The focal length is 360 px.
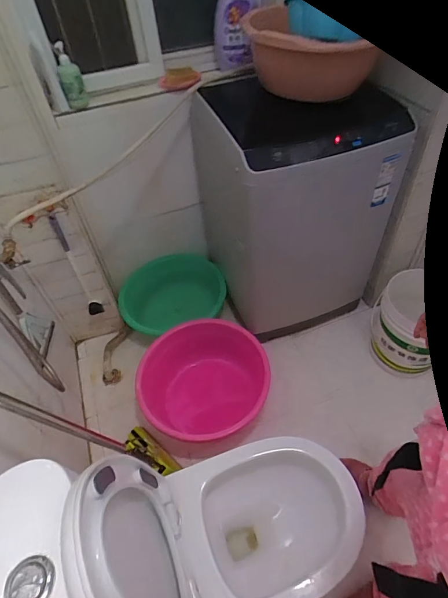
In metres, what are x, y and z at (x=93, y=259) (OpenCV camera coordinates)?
(-0.506, -0.154, 1.411)

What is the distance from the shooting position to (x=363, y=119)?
113.3 centimetres

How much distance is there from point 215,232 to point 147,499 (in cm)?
133.0

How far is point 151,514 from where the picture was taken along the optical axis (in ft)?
2.637

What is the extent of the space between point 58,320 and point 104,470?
1.057 meters

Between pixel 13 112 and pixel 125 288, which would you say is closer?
pixel 13 112

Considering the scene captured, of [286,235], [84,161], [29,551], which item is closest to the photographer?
[29,551]

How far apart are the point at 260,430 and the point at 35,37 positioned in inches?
61.27

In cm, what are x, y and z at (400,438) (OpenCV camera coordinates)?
(67.8, 53.8, 140.0)

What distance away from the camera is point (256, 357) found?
5.071 feet

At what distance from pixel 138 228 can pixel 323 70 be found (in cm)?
100.1

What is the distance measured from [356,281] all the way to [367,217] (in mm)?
345

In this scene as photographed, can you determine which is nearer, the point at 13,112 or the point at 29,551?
the point at 29,551

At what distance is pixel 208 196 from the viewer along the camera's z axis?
1.685m

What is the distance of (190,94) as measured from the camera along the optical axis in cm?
123.0

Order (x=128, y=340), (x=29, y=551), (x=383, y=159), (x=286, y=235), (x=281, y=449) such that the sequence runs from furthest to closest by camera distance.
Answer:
(x=128, y=340) → (x=286, y=235) → (x=383, y=159) → (x=281, y=449) → (x=29, y=551)

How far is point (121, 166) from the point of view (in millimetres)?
1341

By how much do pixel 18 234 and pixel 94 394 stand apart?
69.1 centimetres

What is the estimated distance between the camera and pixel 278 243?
127.6 centimetres

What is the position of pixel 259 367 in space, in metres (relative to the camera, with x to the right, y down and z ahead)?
(0.150, 0.294, 1.560)

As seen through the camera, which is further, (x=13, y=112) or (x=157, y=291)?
(x=157, y=291)

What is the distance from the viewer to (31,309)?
4.738ft

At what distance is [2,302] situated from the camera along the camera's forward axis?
1.030 m
